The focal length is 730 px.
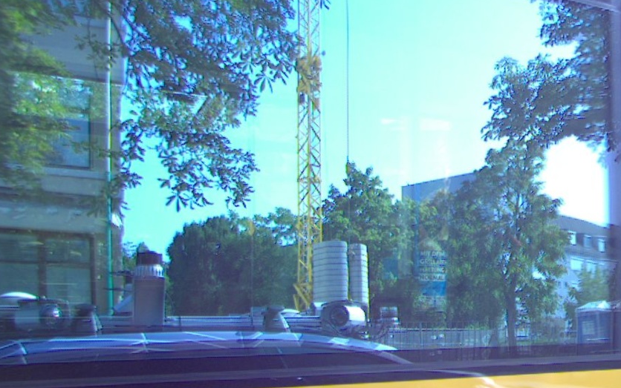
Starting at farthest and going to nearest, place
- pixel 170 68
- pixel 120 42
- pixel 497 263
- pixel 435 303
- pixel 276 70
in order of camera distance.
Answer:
pixel 170 68
pixel 120 42
pixel 435 303
pixel 497 263
pixel 276 70

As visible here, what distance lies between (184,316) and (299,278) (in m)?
2.55

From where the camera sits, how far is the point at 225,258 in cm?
155

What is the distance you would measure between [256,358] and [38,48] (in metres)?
1.79

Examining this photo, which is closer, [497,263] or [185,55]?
[497,263]

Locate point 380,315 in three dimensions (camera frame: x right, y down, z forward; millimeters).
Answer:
(240, 402, 2492)

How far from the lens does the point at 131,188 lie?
4068mm

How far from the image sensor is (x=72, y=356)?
384 centimetres

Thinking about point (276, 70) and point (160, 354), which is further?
point (160, 354)

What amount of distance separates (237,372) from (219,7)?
1803mm

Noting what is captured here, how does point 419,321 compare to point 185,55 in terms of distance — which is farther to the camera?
point 185,55

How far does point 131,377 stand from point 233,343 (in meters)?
0.54

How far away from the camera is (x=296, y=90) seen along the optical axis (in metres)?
1.72

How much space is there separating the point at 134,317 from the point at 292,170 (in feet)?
8.83

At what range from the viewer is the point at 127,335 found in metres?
3.97

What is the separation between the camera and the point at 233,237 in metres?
1.59

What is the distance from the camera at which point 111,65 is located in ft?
13.4

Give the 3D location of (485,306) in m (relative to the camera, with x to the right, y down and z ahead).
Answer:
(0.50, 0.31, 2.04)

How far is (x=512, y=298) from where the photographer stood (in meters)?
1.91

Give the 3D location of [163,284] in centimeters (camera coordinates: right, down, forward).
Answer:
(-77, 48, 410)

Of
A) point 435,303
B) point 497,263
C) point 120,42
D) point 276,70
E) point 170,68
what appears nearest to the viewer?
point 276,70

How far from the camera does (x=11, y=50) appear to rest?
12.8 ft

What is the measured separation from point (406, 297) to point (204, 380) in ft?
6.66
